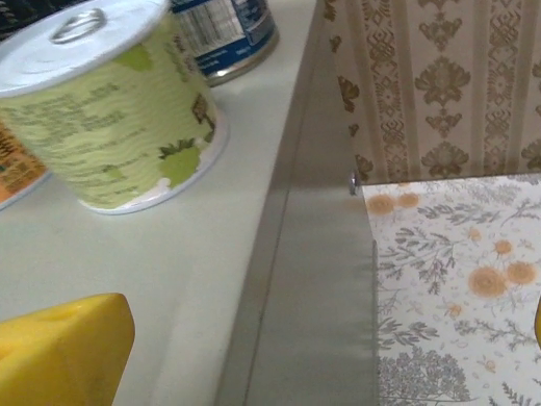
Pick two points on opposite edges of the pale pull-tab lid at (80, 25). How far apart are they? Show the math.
Actual size ≈ 2.3 cm
Opposite edges: (50, 41), (104, 14)
Size in pixels = √((104 - 50)² + (41 - 14)²) = 60 px
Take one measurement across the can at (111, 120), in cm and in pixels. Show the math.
Actual size ≈ 9.3 cm
Opposite edges: (60, 12), (151, 205)
Size in pixels = √((151 - 60)² + (205 - 12)²) = 213 px
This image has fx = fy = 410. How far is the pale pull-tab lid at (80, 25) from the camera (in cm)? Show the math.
Distance from the camera = focal length · actual size / size in pixels = 410 · 2.3 / 60 = 15.7 cm
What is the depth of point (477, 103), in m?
0.533
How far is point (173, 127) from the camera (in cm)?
15.5
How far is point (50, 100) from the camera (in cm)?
13.0
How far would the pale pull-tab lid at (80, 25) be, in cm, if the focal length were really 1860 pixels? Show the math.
Distance from the camera = focal length · actual size / size in pixels = 1860 · 2.3 / 60 = 71.3 cm
